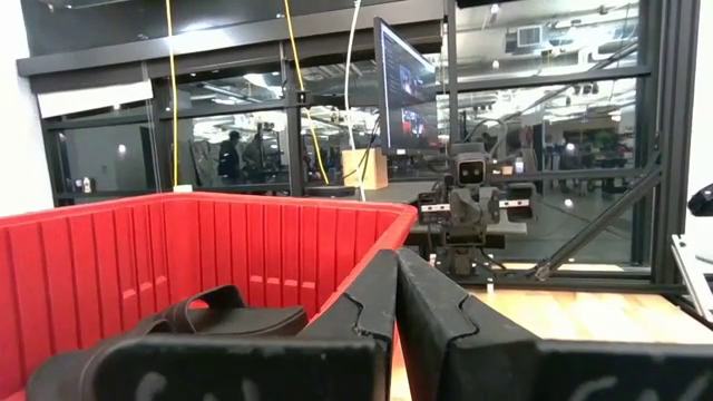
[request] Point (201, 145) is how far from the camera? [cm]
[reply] That's 433.4 cm.
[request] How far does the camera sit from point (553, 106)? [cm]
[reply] 354.8 cm or so.
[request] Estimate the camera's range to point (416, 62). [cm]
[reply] Around 126.7 cm.
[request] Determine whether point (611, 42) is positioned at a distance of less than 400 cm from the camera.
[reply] Yes
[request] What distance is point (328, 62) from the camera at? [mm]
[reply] Looks like 3455 mm.
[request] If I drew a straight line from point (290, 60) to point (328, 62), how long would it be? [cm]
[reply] Roughly 39.4 cm.
